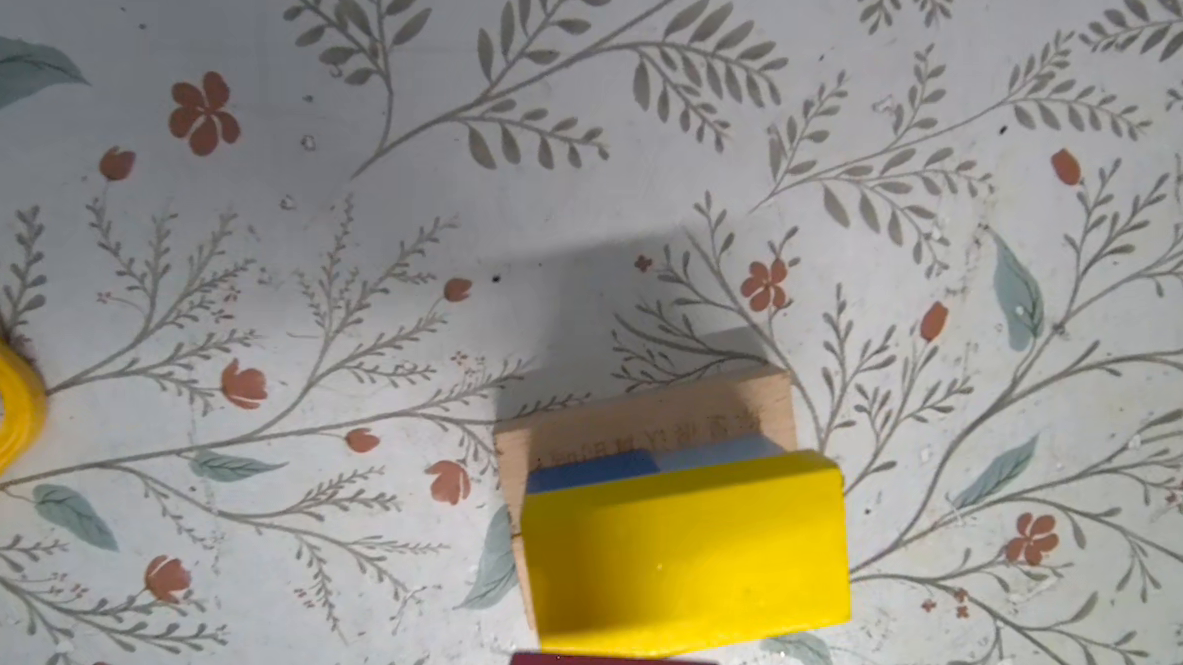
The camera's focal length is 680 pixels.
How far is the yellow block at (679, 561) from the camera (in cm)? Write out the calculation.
Physical span ≈ 5.8 cm
Endpoints: (530, 586), (844, 535)
Apparent span = √((844 − 530)² + (586 − 535)²) = 318 px
Distance from the camera = focal length × physical span / apparent span = 680 × 5.8 / 318 = 12.4 cm
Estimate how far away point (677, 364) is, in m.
0.18
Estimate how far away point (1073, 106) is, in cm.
17.6
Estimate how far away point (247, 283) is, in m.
0.17
